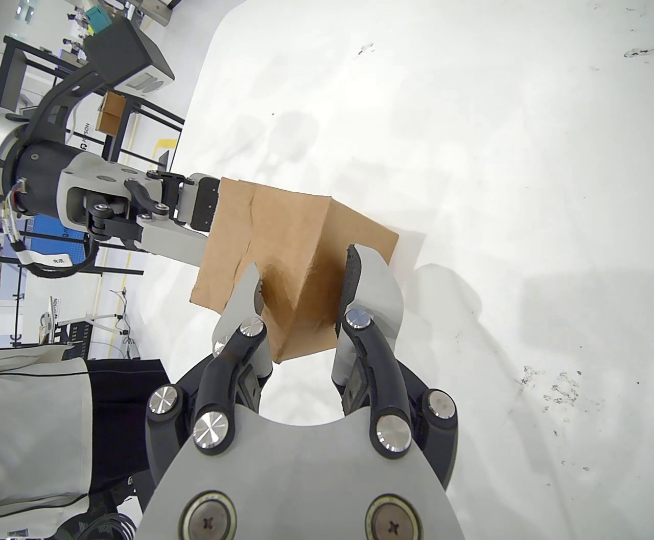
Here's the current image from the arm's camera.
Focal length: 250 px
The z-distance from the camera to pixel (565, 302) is ten centimetres.
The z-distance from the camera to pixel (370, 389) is seven centimetres.
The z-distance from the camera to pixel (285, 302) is twelve centimetres.
